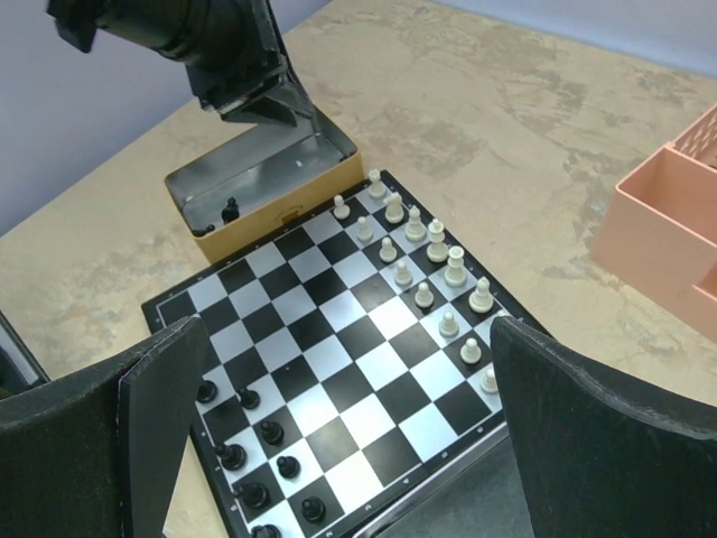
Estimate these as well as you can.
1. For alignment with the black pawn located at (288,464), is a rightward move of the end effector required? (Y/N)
N
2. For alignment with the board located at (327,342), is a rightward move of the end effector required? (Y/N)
N
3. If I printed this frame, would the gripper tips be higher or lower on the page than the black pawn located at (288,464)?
higher
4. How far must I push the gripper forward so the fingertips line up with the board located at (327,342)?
13.2 cm
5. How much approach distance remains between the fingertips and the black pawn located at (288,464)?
2.9 cm
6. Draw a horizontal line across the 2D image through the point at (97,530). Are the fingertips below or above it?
above
